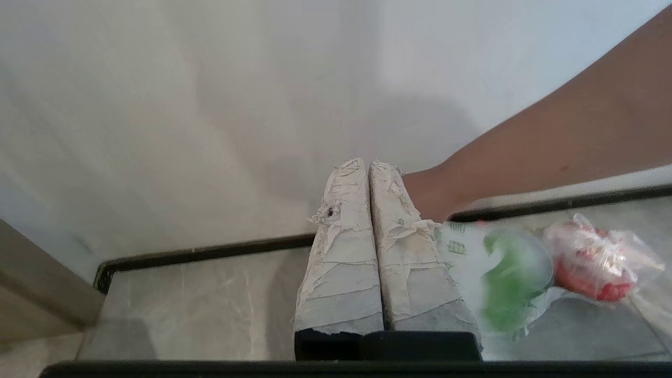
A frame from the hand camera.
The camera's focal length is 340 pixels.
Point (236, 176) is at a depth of 68.1cm.
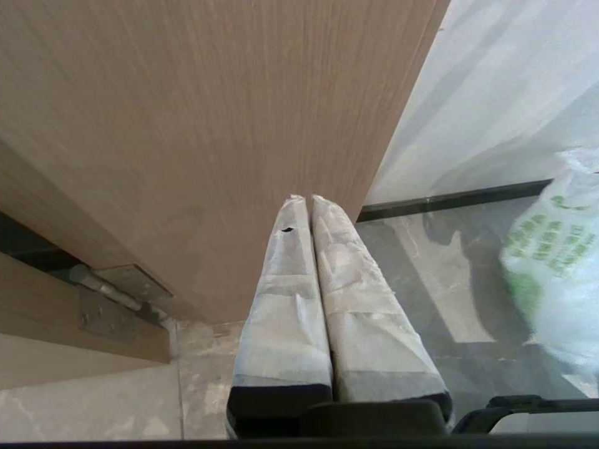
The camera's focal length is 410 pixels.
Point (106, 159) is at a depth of 19.5cm.
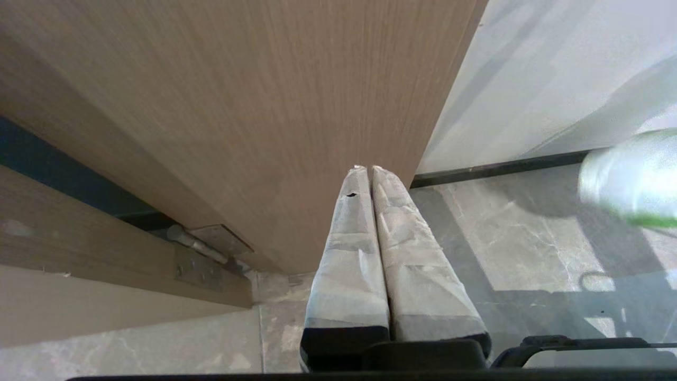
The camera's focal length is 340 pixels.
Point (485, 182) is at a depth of 76.5cm.
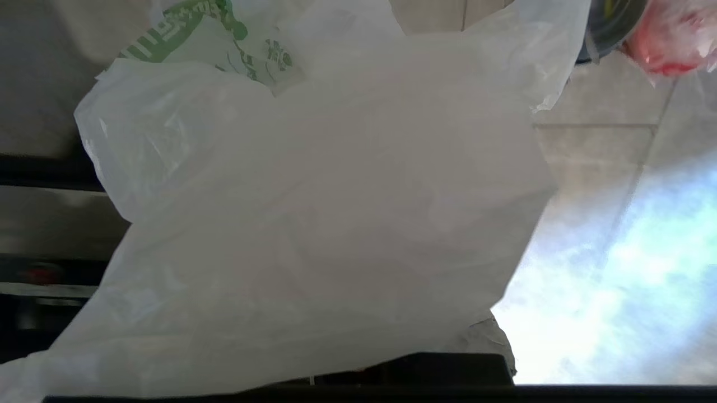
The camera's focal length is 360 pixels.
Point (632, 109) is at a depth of 69.1cm.
